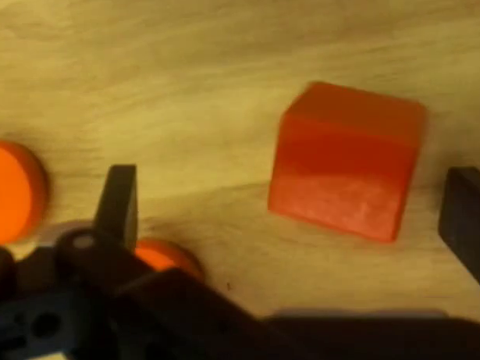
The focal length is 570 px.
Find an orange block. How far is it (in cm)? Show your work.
Position in the image: (351, 129)
Endpoints: (278, 140), (410, 175)
Apparent span = sqrt((410 - 278)^2 + (175 - 140)^2) = 137 px
Actual span: about 3.2 cm
Depth = focal length * actual span / apparent span = 570 * 3.2 / 137 = 13.3 cm
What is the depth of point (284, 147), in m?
0.147
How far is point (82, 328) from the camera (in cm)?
11.7
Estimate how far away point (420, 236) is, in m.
0.169
